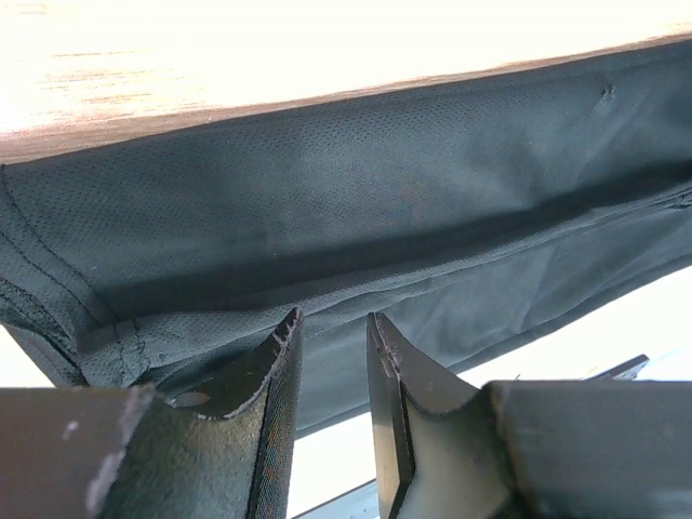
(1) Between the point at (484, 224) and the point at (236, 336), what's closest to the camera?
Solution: point at (236, 336)
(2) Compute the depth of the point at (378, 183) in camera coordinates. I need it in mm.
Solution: 174
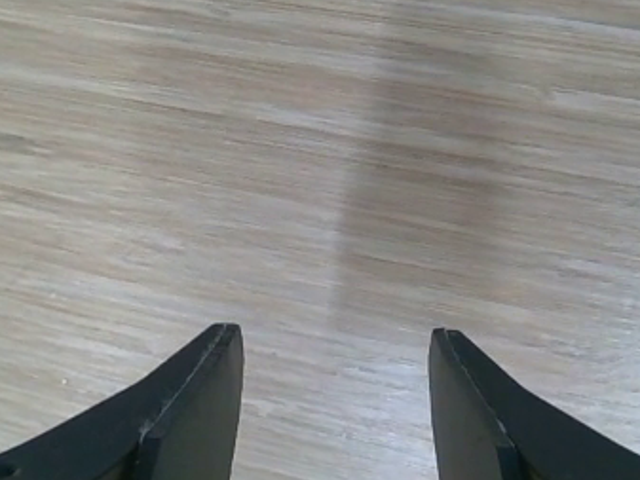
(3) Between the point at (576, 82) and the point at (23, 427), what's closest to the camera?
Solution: point at (576, 82)
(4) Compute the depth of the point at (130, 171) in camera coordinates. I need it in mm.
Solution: 231
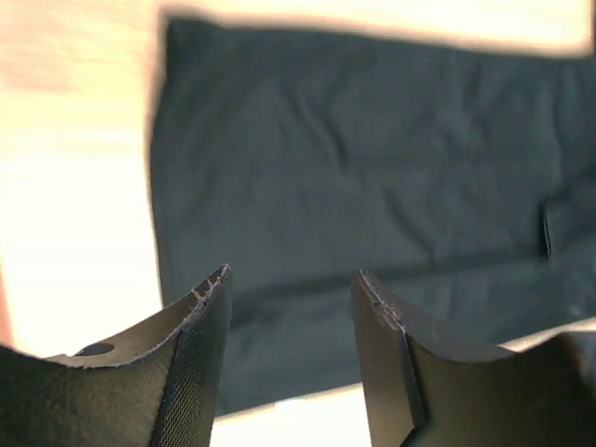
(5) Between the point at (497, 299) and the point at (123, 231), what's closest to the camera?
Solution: point at (123, 231)
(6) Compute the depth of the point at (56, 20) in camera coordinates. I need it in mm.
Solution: 218
